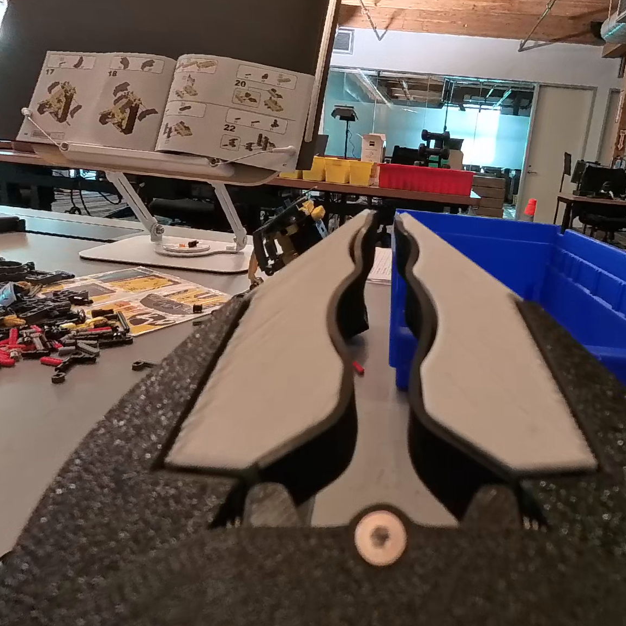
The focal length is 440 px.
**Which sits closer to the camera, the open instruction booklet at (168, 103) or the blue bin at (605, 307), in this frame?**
Looks like the blue bin.

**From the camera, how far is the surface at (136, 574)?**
Approximately 5.8 cm.

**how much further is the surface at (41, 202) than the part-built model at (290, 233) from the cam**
229.2 cm more distance.

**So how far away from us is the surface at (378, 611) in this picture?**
Maybe 5.0 cm.

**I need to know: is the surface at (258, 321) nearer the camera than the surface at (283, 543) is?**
no

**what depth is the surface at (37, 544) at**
Depth: 6.7 cm.

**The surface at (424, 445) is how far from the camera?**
The surface at (424, 445) sits about 7.5 cm away.

